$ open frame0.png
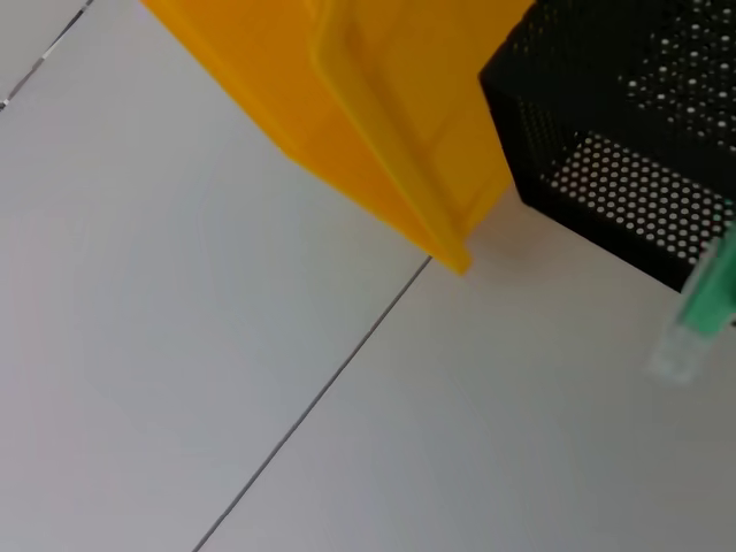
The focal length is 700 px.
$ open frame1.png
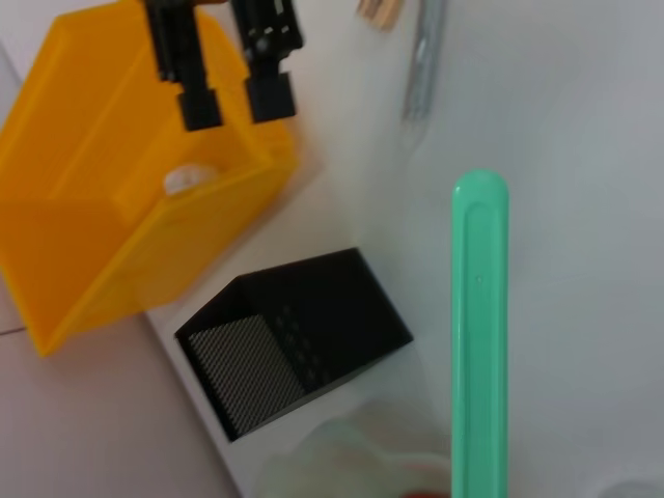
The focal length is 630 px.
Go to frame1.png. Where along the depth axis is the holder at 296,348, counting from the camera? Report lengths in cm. 32.1 cm
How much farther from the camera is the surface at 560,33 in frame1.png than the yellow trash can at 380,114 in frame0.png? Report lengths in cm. 8.1 cm
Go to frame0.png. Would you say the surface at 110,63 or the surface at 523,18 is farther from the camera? the surface at 110,63
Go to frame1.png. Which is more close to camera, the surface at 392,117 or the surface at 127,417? the surface at 392,117
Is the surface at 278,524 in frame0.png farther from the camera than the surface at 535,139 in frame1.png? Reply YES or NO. YES
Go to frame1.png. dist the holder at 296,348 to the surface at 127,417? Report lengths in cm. 24.5 cm
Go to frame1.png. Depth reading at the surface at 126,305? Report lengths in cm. 46.2 cm
